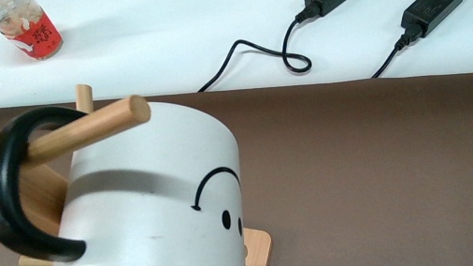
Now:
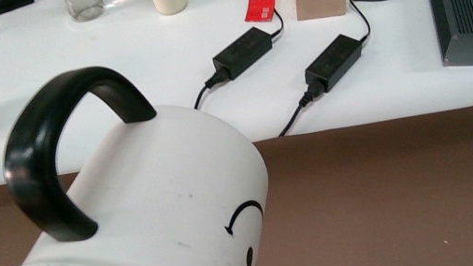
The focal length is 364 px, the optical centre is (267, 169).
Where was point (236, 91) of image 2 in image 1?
[326, 28]
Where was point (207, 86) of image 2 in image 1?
[297, 20]
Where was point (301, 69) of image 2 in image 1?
[397, 10]
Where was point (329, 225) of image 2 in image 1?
[422, 170]
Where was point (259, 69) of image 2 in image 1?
[351, 7]
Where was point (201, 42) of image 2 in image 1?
out of view
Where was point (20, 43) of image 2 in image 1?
out of view
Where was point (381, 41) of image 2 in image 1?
out of view
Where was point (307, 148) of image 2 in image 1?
[401, 92]
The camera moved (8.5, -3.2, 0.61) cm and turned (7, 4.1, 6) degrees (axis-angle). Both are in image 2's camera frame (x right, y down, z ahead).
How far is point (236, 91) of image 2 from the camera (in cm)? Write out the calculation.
In image 1: (326, 28)
Lens distortion: small
With the camera's turn undone = (326, 28) rotated by (-7, -4.1, -6) degrees = (286, 74)
Disparity in x = 286 - 236 = 50 px
Pixels from centre = 286 - 267 = 19 px
Depth = (focal length * move right - pixels from centre * move ahead) / disparity = (364 * 8.5 - 19 * 0.61) / 50 = (3094 - 11.59) / 50 = 3082.41 / 50 = 61.6 cm
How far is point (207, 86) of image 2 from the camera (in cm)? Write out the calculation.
In image 1: (297, 20)
Lens distortion: small
With the camera's turn undone = (297, 20) rotated by (-7, -4.1, -6) degrees = (257, 69)
Disparity in x = 257 - 207 = 50 px
Pixels from centre = 257 - 267 = -10 px
Depth = (focal length * move right - pixels from centre * move ahead) / disparity = (364 * 8.5 - (-10) * 0.61) / 50 = (3094 - (-6.1)) / 50 = 3100.1 / 50 = 62.0 cm
